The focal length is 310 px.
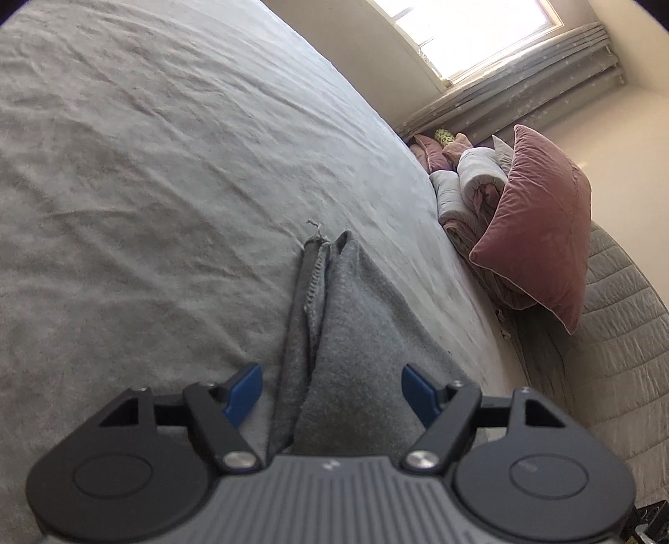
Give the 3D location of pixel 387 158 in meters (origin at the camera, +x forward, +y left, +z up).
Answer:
(0.765, -0.150, 0.360)

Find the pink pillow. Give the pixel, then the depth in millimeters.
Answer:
(540, 226), 703 millimeters

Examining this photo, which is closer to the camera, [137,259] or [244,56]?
[137,259]

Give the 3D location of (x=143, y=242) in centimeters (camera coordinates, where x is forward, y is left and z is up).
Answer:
(13.4, 9.3, 2.6)

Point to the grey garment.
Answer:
[351, 335]

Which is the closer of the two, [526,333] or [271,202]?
[271,202]

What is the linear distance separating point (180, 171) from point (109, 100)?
8.4 cm

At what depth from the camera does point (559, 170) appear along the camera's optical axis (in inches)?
29.35

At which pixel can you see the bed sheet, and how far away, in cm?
(146, 168), 15.2 cm

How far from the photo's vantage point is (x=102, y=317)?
0.103 metres

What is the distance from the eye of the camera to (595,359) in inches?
28.13

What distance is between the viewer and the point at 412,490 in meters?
0.052

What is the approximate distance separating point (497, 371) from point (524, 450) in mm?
637

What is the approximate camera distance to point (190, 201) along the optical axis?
170 mm

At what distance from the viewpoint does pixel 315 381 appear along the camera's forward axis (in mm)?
161

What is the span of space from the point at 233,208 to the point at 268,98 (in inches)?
9.86

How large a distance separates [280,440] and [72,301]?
112 mm

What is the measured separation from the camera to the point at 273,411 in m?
0.143

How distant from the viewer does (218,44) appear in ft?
1.040

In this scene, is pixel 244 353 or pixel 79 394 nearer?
pixel 79 394
